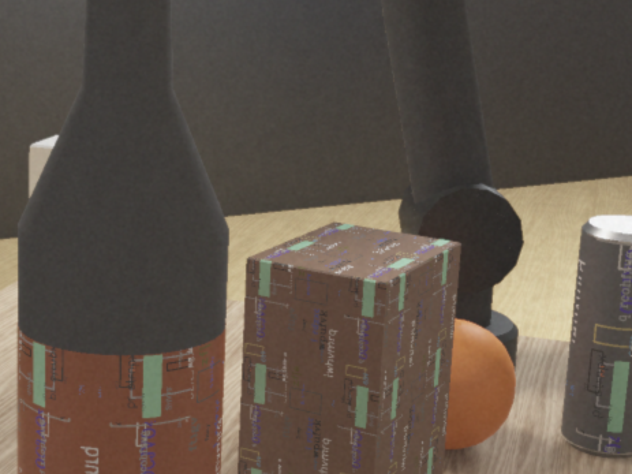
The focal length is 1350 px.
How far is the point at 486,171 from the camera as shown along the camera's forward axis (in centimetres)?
87.6

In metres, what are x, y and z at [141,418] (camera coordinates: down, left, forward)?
(0.063, 0.061, 0.470)

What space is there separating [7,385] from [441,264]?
0.342m

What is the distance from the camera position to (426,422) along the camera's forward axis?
645 millimetres

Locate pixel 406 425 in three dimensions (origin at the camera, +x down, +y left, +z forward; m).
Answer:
(0.086, -0.041, 0.621)

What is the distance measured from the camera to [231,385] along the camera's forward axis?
86.9 cm

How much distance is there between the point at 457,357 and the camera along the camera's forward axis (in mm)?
752

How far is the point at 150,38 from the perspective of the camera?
1.517 ft

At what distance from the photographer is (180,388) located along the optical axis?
475mm

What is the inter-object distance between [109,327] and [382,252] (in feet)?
0.636

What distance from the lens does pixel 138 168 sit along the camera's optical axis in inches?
18.10

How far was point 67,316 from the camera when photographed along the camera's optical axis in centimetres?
46.2
